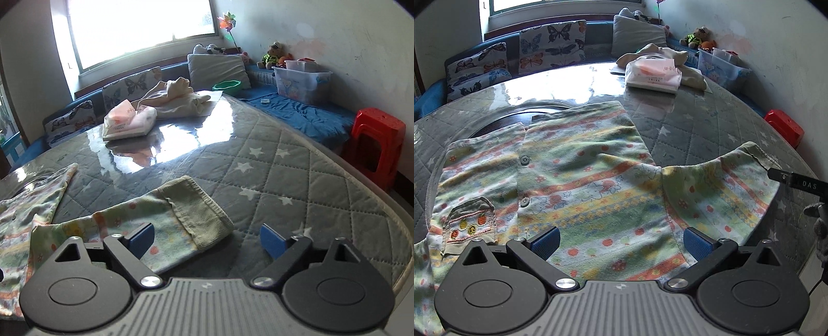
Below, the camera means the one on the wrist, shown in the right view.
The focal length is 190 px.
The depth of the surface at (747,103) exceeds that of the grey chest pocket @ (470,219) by 103.2 cm.
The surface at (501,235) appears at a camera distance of 17.1 cm.
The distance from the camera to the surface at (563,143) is 27.3 cm.
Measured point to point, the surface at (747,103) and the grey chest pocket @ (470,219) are 170.9 cm apart.
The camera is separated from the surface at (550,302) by 4.9 cm.
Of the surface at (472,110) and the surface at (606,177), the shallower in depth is the surface at (606,177).
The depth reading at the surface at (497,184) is 21.4 cm.
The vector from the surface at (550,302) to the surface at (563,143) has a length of 25.2 cm.
